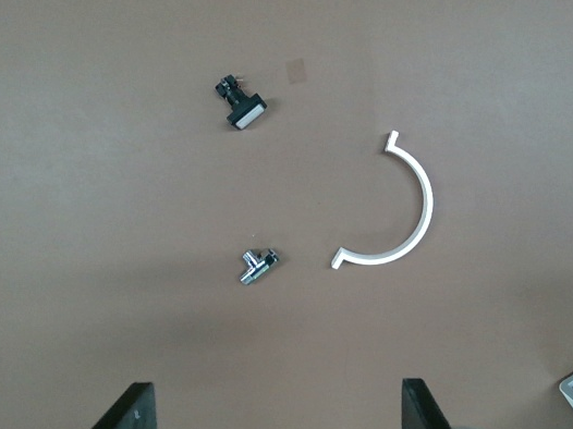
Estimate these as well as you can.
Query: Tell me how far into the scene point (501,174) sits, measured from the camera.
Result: 21.3 in.
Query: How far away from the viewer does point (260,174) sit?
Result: 22.4 in.
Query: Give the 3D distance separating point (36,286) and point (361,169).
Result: 19.3 in.
